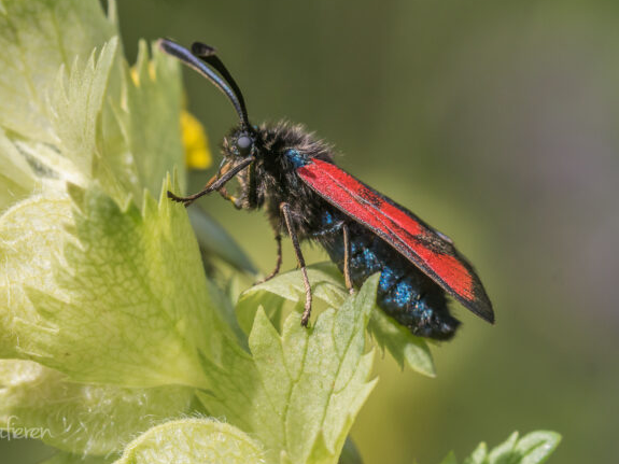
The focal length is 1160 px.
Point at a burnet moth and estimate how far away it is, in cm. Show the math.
Location: (337, 214)
Endpoints: (159, 43), (492, 321)
Size in the image = √((492 - 159)² + (321 - 43)²) = 434 px
True size ≈ 2.6 cm
Distance from the camera = focal length · true size / size in the image = 1160 · 2.6 / 434 = 6.9 cm
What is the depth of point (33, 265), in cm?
6.0
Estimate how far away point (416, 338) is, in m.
0.065
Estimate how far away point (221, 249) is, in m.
0.074
